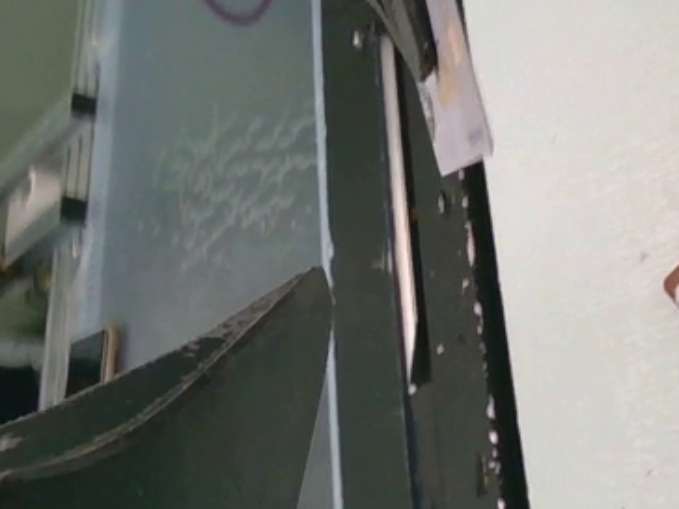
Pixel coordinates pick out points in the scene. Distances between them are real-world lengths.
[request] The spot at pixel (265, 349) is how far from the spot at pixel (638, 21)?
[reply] 32.6 centimeters.
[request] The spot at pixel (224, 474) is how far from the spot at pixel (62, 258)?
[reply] 84.4 centimeters.
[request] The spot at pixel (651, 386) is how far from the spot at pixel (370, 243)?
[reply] 21.5 centimeters.
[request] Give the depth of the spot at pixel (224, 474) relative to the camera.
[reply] 10.4 centimeters.
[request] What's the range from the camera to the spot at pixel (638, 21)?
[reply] 37.4 centimeters.
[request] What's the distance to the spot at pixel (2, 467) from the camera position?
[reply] 7.3 centimeters.
